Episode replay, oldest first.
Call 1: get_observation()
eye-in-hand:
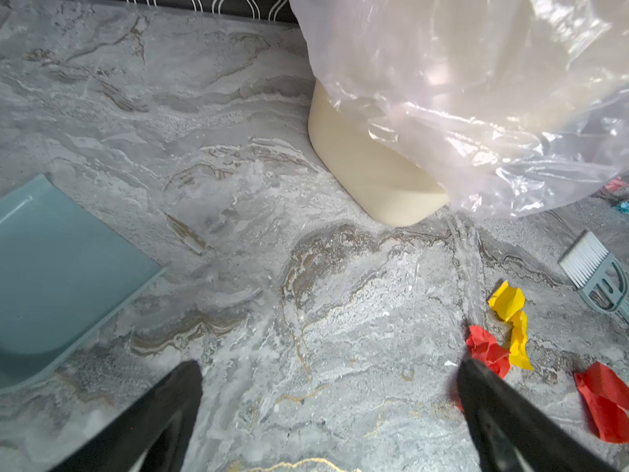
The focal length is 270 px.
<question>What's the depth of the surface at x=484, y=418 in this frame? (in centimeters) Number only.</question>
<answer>8.0</answer>
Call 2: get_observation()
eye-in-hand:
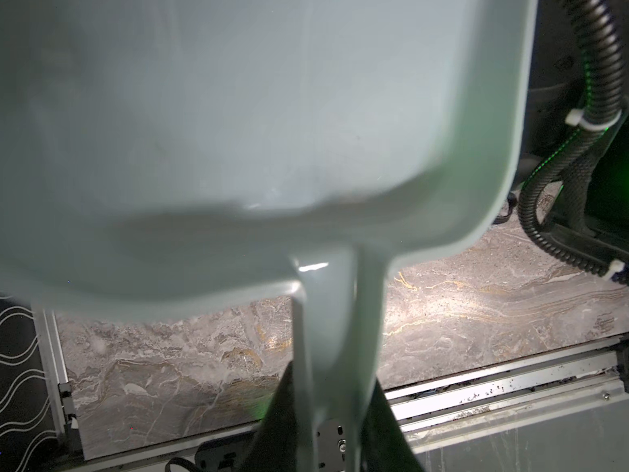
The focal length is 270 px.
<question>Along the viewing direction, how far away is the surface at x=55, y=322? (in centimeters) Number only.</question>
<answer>37.2</answer>
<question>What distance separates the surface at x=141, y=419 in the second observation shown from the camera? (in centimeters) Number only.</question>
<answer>38.1</answer>
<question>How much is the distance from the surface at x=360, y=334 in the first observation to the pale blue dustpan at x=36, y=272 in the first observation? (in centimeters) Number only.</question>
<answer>26.9</answer>
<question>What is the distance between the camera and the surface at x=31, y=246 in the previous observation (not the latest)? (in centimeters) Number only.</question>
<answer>23.0</answer>
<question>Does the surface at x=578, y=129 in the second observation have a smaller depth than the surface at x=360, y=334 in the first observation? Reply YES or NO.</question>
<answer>YES</answer>
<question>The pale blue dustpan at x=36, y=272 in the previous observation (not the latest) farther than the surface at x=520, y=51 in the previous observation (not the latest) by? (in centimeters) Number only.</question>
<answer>11.7</answer>
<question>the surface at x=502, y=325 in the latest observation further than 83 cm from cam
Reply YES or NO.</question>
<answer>NO</answer>
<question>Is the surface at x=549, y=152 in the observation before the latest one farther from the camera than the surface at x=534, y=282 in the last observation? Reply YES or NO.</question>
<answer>NO</answer>
